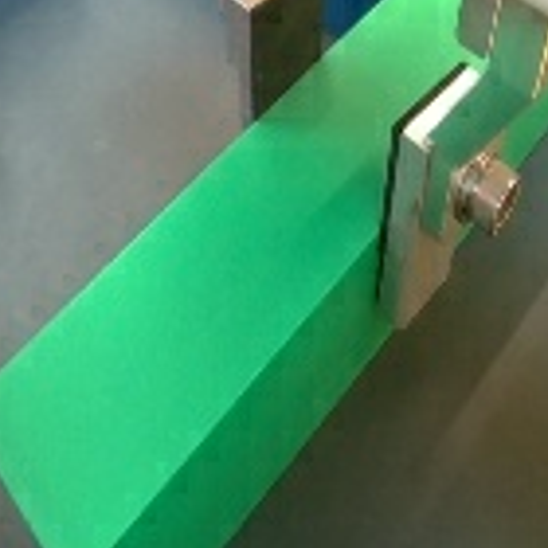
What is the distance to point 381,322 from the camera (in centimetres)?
15.3

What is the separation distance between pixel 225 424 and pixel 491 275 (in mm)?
82

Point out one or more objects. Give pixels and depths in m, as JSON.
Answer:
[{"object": "green bar", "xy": [209, 365], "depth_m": 0.125}]

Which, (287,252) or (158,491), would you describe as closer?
(158,491)

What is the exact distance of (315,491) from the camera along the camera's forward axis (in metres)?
0.137

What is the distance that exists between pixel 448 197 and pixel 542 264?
55 millimetres

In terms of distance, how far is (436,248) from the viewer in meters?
0.137

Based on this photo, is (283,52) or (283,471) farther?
(283,52)

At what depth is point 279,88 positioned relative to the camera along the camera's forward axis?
0.168 meters

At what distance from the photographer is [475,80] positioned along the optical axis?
123mm

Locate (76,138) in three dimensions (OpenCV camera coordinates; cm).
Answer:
(-6.3, -3.2, 20.2)

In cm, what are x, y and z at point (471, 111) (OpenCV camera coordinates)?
(3.9, -2.4, 12.2)

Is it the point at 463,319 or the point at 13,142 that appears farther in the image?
the point at 13,142

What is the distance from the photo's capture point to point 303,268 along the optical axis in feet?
0.444

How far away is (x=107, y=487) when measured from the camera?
0.377ft

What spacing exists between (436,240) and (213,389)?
53 mm

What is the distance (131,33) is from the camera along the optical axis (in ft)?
0.739

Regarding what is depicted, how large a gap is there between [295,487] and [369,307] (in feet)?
0.124
